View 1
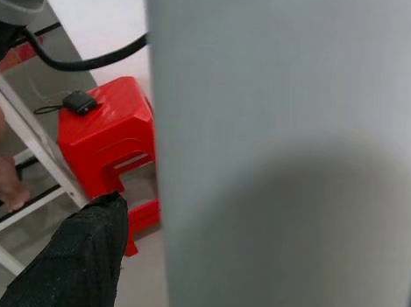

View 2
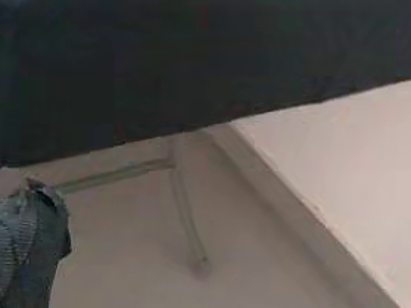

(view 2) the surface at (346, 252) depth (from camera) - 1100 mm
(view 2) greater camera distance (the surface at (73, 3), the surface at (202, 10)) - the surface at (202, 10)
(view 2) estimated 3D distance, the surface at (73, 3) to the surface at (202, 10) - 72 mm
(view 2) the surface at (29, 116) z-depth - 259 mm
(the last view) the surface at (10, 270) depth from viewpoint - 75 mm
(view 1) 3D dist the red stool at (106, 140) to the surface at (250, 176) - 853 mm
